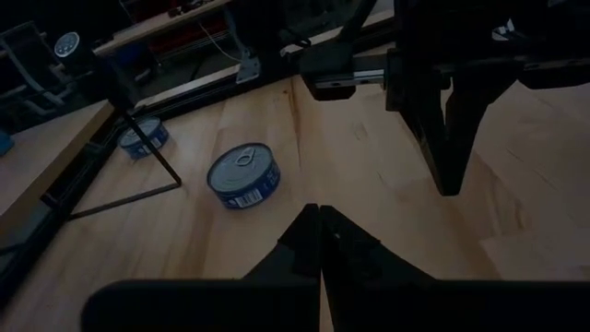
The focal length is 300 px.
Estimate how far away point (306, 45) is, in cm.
60.4
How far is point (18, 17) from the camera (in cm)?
300.4
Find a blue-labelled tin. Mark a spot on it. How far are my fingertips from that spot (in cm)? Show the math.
Where the fingertips would meet: pixel (324, 220), depth ≈ 11.0 cm
Blue-labelled tin: pixel (244, 173), depth ≈ 34.7 cm
Forward = object depth − fingertip depth = 34.7 − 11.0 = 23.7 cm
Right of the fingertips ≈ -7.1 cm
Down from the fingertips ≈ -1.3 cm
Straight-line distance = √(forward² + right² + down²) = √(23.7² + (-7.1)² + (-1.3)²) = 24.8 cm
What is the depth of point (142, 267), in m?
0.332
